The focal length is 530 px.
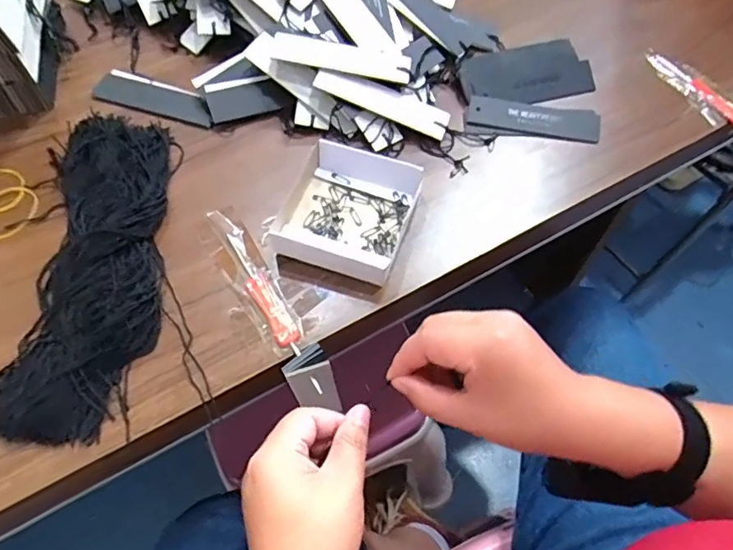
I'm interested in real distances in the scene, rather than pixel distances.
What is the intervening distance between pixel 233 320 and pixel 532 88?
14.31 inches

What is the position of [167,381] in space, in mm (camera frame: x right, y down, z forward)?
(-141, 76, 382)

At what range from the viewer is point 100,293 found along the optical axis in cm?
38.4

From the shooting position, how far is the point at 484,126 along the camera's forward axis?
0.50 m

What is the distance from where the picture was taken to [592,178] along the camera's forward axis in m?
0.56

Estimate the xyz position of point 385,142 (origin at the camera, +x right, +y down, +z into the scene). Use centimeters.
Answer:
(1.8, -12.2, 48.8)

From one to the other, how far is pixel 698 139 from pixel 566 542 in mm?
417

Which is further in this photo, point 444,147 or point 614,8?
point 614,8

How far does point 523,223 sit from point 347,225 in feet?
0.74

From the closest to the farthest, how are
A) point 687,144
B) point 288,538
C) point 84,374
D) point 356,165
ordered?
point 288,538 < point 84,374 < point 356,165 < point 687,144

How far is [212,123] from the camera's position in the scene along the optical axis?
50.3 centimetres

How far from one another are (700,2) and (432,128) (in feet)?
1.35

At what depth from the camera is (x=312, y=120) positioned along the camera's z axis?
49.8 cm

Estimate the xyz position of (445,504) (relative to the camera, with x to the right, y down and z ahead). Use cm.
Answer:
(15.6, 45.2, 102.4)

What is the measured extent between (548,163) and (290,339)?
31.2 centimetres

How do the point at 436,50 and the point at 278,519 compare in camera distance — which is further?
the point at 436,50

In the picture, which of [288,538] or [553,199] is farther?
[553,199]

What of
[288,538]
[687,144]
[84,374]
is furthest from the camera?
[687,144]

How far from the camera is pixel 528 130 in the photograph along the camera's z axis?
497mm

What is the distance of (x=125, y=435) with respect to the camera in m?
0.36

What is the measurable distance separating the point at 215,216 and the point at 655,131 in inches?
17.98

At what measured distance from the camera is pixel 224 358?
0.39 m

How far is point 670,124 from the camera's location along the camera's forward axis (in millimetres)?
533
